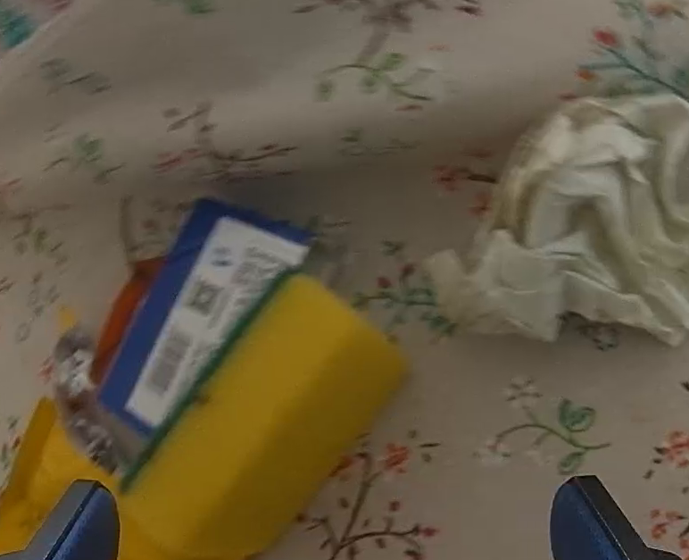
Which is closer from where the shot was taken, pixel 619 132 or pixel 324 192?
pixel 619 132

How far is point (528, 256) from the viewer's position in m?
0.159

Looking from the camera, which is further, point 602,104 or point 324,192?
point 324,192

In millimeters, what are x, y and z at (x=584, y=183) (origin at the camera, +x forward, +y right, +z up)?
(146, 67, 27)

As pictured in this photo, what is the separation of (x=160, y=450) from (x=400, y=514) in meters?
0.087

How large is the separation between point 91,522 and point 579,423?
0.154 metres

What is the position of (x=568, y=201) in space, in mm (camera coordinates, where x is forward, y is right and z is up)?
(152, 64, 23)

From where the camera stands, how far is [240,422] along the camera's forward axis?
0.169 metres

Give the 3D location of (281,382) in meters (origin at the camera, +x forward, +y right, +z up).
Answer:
(0.169, -0.019, -0.031)

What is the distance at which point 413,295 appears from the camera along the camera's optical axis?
21.8cm

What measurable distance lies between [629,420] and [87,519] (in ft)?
0.544

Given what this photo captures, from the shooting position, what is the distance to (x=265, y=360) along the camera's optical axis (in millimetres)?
172

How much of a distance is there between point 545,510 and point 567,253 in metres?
0.086

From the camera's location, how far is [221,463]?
0.544ft

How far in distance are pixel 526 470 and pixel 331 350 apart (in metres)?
0.080

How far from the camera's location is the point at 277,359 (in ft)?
0.559

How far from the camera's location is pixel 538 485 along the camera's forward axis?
0.175m

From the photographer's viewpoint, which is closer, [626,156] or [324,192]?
[626,156]

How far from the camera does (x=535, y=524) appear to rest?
0.559ft

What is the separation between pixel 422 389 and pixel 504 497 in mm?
50

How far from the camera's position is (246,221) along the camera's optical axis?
0.753 ft
